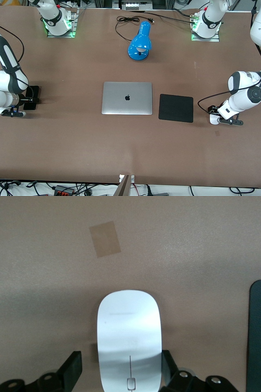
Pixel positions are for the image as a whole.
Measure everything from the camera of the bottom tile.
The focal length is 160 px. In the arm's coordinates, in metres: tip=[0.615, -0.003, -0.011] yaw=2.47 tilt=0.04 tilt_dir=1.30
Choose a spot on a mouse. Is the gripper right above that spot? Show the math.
Mouse: pixel (129, 331)
Spot straight below the gripper: (121, 355)
Gap right in the picture ≈ 0.009 m
Gap up in the picture ≈ 0.034 m
Picture right, in the arm's axes = (cos(yaw), sin(yaw)) = (cos(2.47), sin(2.47)) = (-0.783, 0.622)
Picture up, in the arm's axes = (-sin(yaw), cos(yaw)) = (-0.622, -0.783)
Move = gap right · picture right + gap up · picture up = 0.009 · (-0.783, 0.622) + 0.034 · (-0.622, -0.783) = (-0.028, -0.021) m
Goal = tip + move = (0.615, -0.003) + (-0.028, -0.021) = (0.587, -0.024) m
Length of the move = √((-0.028)² + (-0.021)²) = 0.035 m
Lined up (within 0.02 m)? 0.035 ≥ 0.02, so no
